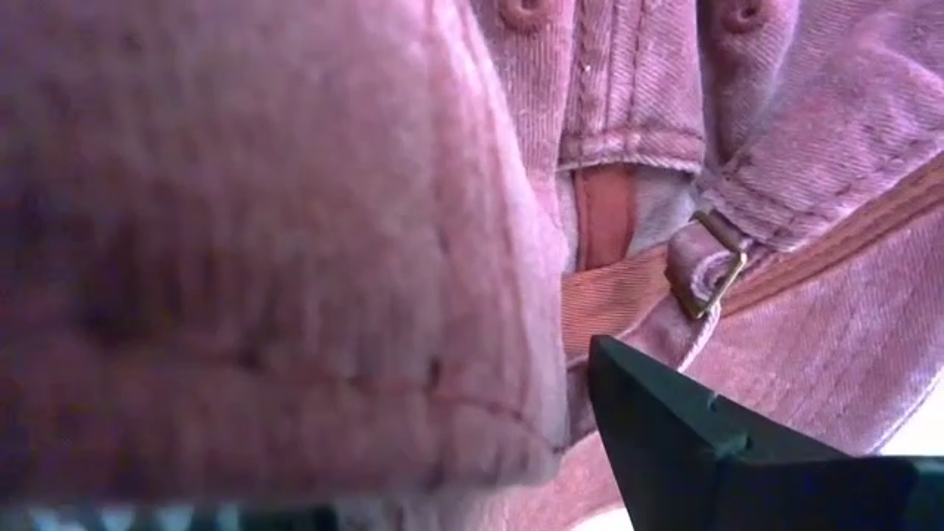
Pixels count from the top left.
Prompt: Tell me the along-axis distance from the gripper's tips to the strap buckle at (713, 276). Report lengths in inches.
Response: About 0.6 inches, forward only.

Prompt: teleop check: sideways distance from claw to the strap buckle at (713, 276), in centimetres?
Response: For the strap buckle at (713, 276): 4.9 centimetres right.

